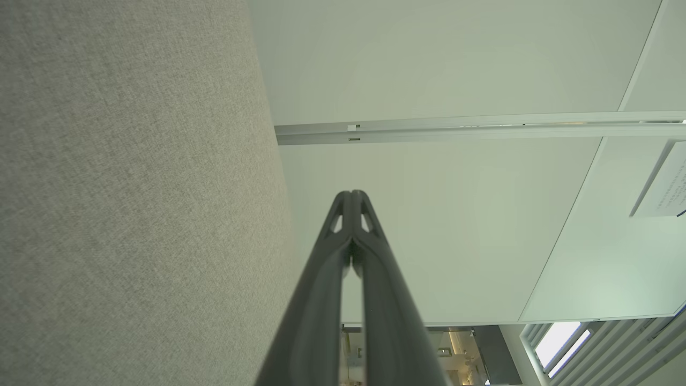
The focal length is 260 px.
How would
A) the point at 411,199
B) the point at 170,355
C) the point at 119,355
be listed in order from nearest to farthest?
the point at 119,355
the point at 170,355
the point at 411,199

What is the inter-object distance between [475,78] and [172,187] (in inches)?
28.42

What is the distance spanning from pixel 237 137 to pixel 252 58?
13.5 centimetres

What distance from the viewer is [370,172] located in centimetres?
85.2

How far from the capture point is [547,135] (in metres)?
0.725

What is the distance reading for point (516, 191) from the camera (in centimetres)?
82.7

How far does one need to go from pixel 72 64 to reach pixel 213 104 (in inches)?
4.89

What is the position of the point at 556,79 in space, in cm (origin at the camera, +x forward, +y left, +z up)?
(66.2, -54.1, 26.3)

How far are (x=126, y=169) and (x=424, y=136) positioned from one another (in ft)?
2.364

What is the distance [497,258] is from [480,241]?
11.2cm

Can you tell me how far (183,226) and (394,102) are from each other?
0.636 metres

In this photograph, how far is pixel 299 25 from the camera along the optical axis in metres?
0.632

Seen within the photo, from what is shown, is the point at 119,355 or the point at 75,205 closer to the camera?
the point at 75,205

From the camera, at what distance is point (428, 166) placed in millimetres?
821

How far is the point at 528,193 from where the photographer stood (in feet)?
2.714

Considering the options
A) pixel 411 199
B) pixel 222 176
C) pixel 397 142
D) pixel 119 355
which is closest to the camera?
pixel 119 355

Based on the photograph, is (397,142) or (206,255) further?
(397,142)

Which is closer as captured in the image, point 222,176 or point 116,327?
point 116,327

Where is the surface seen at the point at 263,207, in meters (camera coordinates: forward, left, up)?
(0.359, 0.113, -0.035)

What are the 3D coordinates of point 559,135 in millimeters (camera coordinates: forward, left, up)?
(724, -600, 127)

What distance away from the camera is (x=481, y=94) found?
27.39 inches

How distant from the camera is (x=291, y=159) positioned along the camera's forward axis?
84.9 cm

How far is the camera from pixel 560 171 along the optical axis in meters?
0.784
